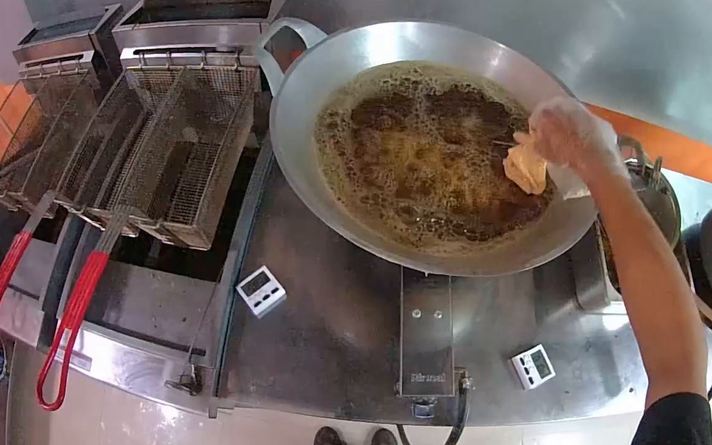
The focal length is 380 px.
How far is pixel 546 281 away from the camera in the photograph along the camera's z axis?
71.3cm

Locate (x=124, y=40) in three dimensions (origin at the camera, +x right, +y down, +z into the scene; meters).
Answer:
(-0.529, -0.392, 0.656)

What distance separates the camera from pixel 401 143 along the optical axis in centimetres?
57.8

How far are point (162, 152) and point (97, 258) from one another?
0.345 m

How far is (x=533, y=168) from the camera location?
0.513 meters

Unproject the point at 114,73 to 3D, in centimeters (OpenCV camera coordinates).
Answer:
(-55.0, -32.1, 67.4)

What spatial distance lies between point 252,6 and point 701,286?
1.261m

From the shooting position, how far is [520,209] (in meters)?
0.530

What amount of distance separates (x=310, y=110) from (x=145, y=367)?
0.531m

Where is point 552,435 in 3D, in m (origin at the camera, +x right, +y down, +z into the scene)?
(0.738, 0.852, 1.175)

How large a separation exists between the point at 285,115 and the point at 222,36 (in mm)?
313

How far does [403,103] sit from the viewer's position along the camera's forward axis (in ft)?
2.042

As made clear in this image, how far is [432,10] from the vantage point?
2.683 ft

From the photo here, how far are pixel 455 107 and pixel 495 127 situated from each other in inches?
3.03

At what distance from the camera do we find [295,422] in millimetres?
1329

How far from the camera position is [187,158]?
698mm

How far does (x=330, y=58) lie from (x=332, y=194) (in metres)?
0.251

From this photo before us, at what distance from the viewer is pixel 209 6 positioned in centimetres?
65.7
